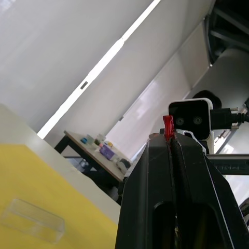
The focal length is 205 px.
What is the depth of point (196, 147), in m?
0.077
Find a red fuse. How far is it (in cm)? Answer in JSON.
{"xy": [168, 126], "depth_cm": 9.6}
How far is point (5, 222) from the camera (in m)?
0.288
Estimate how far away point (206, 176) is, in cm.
6.4
